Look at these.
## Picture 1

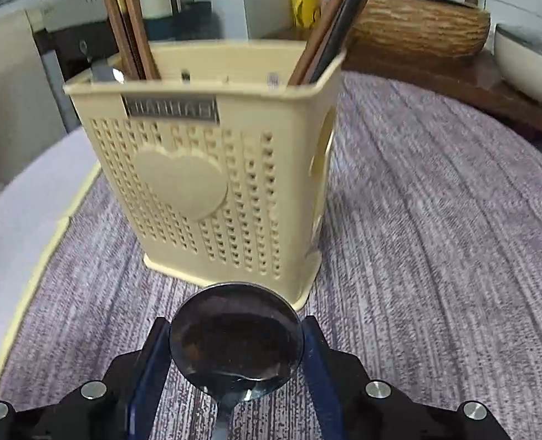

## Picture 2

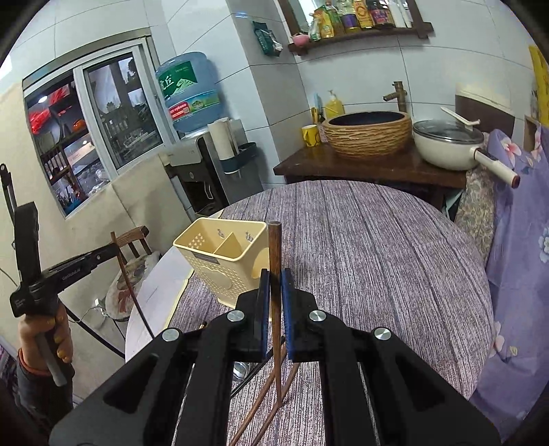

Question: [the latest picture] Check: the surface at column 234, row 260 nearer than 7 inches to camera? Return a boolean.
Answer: false

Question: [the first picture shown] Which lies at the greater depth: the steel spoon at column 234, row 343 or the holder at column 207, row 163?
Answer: The holder is deeper.

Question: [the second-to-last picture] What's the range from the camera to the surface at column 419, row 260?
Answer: The surface at column 419, row 260 sits about 10.0 inches away.

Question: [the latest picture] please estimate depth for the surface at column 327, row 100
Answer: I'd say 40.1 inches.

